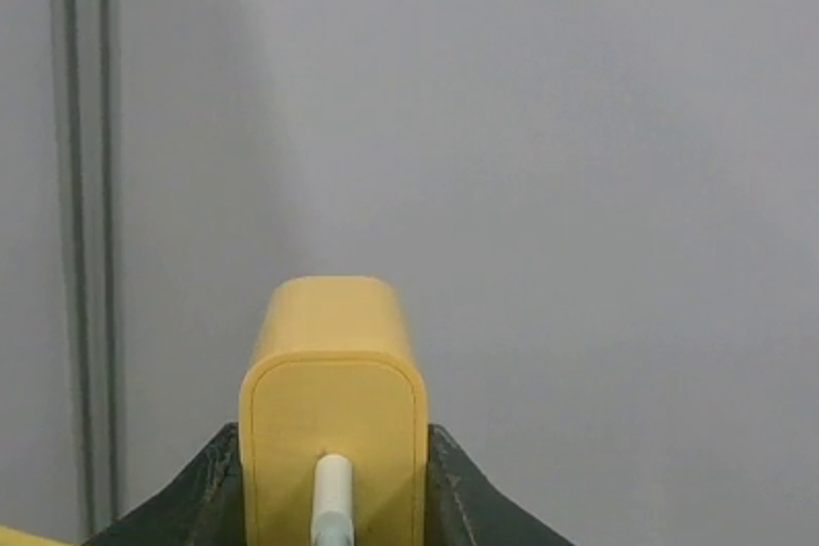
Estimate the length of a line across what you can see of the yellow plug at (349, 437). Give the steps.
True span: about 2.7 cm
Endpoints: (241, 437), (426, 437)
Apparent span = 426 - 241 = 185 px
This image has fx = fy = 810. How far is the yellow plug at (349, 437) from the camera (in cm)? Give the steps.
Distance from the camera = focal length * true span / apparent span = 810 * 2.7 / 185 = 11.8 cm
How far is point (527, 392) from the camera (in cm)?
48.8
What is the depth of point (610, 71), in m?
0.39
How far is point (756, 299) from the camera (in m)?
0.41
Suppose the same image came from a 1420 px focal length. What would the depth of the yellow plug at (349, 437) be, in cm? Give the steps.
Distance from the camera = focal length * true span / apparent span = 1420 * 2.7 / 185 = 20.7 cm
